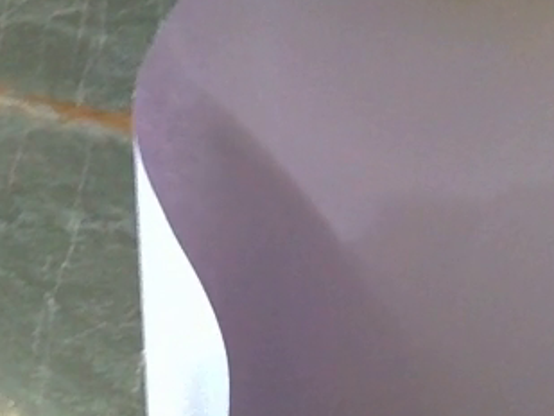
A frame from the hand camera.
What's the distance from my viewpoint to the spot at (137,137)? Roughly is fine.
13cm.

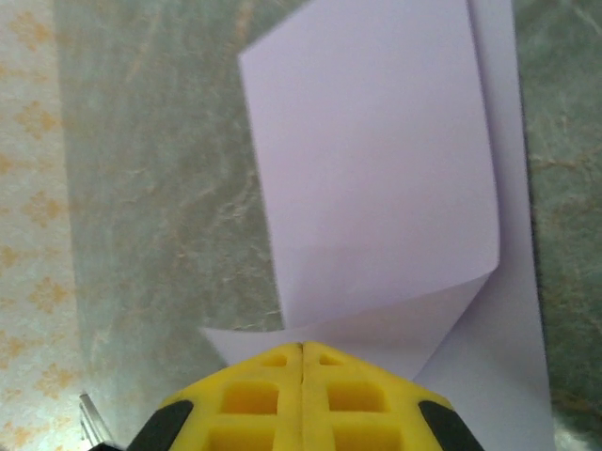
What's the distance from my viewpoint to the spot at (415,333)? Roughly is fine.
11cm.

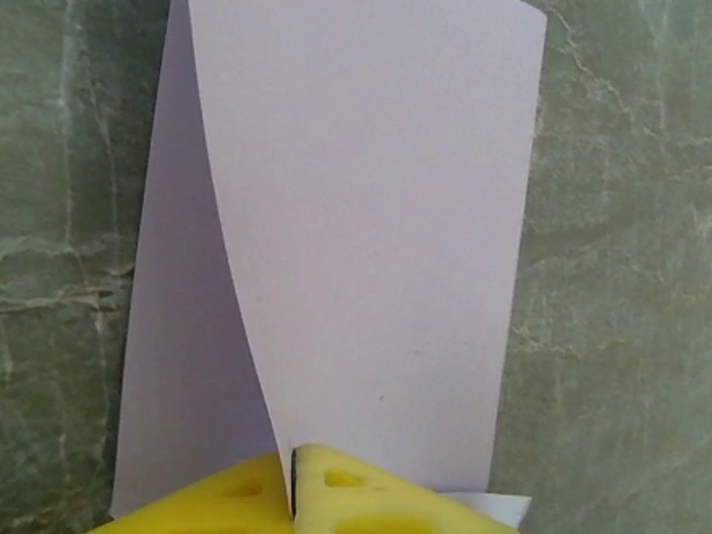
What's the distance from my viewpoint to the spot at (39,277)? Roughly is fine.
8cm.

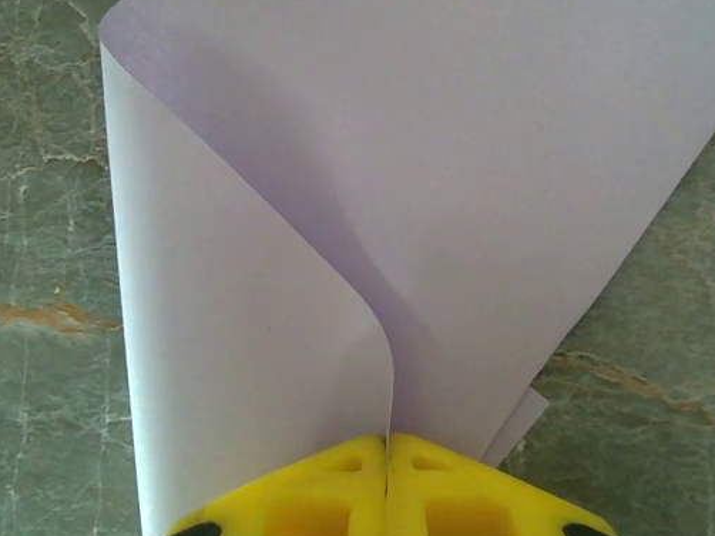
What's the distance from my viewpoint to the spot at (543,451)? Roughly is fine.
9cm.

